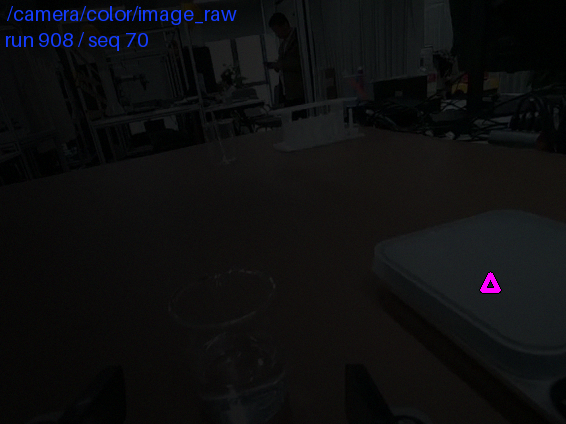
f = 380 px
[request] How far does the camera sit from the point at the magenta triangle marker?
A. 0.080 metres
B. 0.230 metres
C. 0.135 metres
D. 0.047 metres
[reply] B
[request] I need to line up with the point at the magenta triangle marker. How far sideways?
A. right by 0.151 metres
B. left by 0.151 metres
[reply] A
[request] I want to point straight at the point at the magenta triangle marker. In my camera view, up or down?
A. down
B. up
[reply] B
